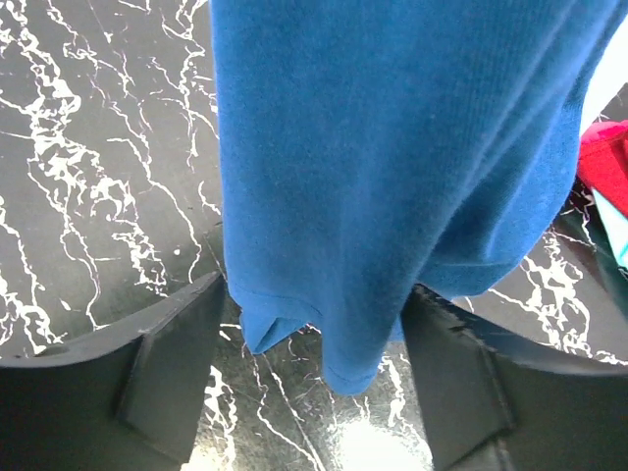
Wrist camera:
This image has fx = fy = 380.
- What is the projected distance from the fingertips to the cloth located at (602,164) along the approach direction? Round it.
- Still 0.20 m.
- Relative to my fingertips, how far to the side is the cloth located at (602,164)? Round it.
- Something like 0.26 m right.
